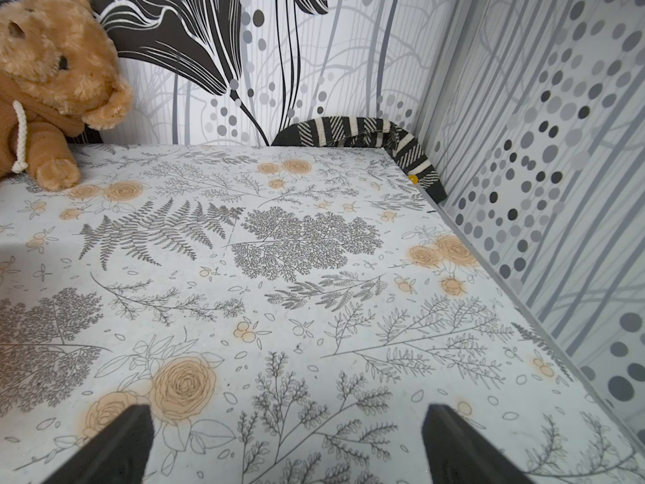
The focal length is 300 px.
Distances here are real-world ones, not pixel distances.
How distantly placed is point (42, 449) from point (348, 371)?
179 millimetres

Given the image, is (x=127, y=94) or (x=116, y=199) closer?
(x=116, y=199)

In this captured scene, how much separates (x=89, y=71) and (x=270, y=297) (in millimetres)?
303

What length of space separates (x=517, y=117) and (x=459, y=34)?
15.5 centimetres

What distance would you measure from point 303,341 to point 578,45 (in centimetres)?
34.9

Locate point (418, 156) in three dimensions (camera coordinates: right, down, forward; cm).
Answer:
(14.3, -12.3, 49.0)

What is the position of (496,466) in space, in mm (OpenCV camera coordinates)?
(38, 47, 72)

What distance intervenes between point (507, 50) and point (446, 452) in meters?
0.427

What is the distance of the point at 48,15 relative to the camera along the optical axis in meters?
0.280

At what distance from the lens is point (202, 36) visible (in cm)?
37.3

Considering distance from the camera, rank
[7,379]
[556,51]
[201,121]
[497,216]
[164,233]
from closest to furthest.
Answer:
[7,379] < [164,233] < [556,51] < [497,216] < [201,121]

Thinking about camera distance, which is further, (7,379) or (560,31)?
(560,31)

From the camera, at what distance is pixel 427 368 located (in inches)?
8.82

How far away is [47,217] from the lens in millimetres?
269

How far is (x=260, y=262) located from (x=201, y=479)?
0.158m

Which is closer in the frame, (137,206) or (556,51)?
(137,206)

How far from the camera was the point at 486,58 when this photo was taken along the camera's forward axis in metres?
0.406

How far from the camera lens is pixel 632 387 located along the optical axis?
10.73 inches

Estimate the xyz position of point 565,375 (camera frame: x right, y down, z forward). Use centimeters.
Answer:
(17.2, 9.0, 23.9)

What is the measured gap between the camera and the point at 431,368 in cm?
22.5

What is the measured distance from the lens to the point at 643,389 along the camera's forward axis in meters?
0.266

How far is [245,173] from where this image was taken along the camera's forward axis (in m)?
0.387

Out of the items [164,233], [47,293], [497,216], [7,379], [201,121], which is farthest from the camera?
[201,121]
